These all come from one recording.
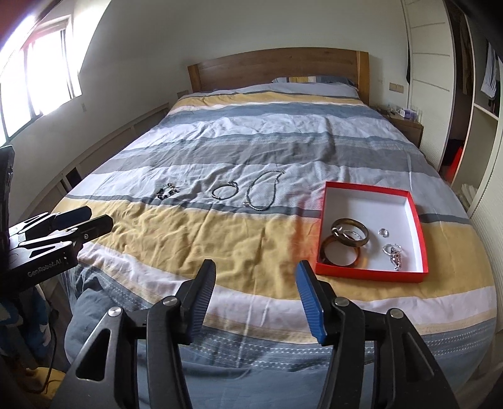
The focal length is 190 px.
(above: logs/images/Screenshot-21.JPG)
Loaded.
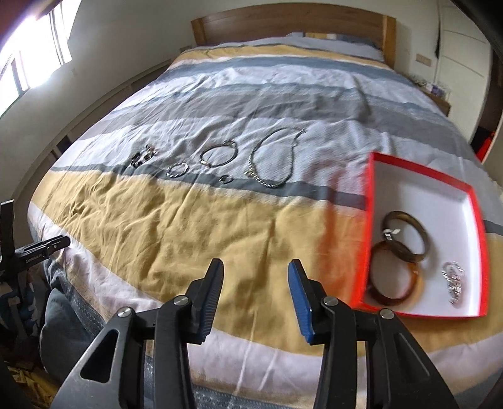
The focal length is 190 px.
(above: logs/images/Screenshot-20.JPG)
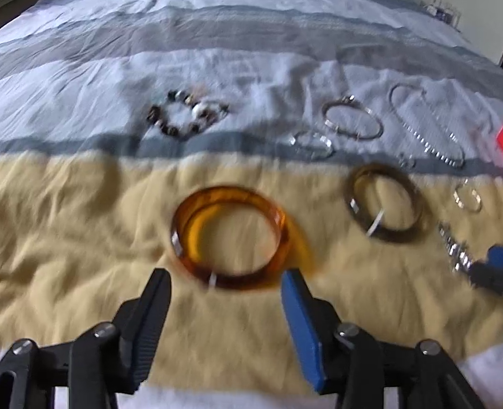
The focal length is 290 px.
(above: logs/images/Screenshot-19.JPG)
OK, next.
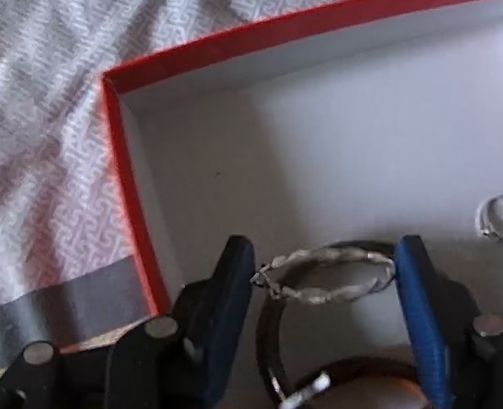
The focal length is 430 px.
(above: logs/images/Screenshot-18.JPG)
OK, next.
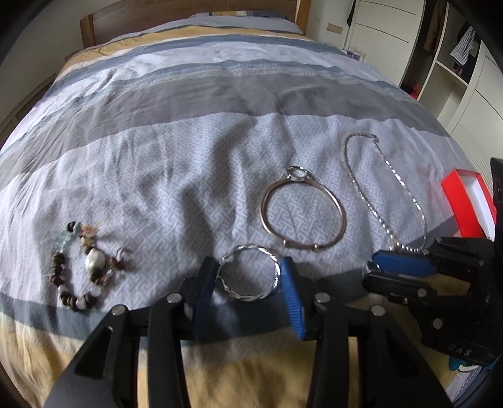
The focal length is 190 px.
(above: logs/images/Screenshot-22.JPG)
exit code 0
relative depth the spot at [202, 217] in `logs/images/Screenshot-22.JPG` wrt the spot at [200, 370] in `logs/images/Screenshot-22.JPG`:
5.2 cm
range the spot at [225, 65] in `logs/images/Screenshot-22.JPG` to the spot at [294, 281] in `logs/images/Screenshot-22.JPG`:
40.7 cm
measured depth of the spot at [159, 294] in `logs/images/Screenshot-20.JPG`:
19.2 cm
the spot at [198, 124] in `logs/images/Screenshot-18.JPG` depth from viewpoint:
16.8 cm
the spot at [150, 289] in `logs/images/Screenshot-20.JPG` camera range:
19.5 cm
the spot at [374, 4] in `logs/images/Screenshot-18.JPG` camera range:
14.5 cm
